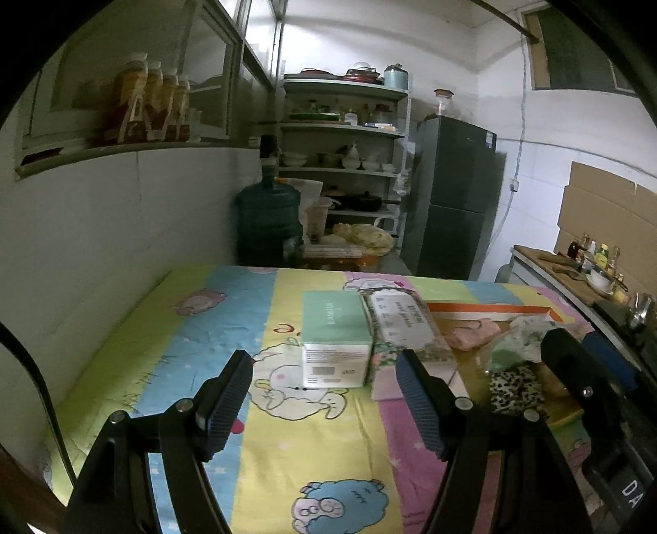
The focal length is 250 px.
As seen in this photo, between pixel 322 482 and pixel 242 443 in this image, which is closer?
pixel 322 482

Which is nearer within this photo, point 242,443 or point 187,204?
point 242,443

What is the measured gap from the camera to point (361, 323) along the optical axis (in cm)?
23.5

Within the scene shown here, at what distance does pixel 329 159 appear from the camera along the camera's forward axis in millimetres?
1816

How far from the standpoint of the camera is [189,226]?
553 mm

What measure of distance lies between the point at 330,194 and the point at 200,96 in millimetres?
1392

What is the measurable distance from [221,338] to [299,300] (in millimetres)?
135

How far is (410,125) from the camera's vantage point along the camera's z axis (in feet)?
6.089

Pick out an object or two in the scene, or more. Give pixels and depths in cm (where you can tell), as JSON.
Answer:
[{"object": "dark fridge", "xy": [456, 197], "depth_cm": 171.4}, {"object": "shelf rack", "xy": [342, 170], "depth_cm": 176.5}, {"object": "floral tissue pack", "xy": [405, 325], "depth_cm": 24.9}, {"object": "mint green box", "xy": [335, 339], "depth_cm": 21.5}, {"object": "water jug", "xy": [267, 224]}, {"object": "pink cloth", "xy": [470, 335], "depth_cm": 29.1}]

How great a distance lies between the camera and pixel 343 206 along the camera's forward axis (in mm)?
1949

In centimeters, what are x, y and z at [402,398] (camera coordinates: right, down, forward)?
(7.7, 11.3, 23.0)

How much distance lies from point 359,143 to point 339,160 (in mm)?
285

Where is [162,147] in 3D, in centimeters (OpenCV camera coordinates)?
(-32.4, -27.5, 36.5)

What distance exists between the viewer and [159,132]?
0.339 m

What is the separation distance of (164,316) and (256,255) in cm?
70.4

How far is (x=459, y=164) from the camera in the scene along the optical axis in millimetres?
1566

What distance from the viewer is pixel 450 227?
1.840 meters

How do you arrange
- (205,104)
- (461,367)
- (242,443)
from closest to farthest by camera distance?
(242,443), (461,367), (205,104)
